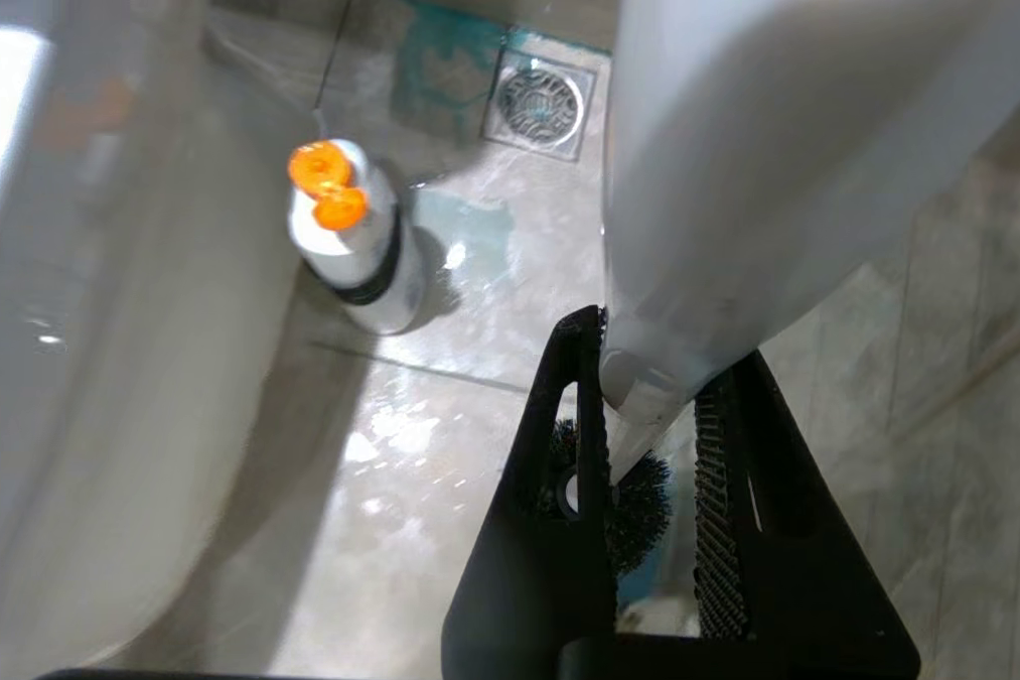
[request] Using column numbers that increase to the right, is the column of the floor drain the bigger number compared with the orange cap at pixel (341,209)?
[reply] Yes
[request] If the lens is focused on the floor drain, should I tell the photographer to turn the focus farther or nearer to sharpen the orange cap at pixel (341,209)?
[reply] Nearer
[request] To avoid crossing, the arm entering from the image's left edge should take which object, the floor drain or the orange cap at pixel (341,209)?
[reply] The orange cap
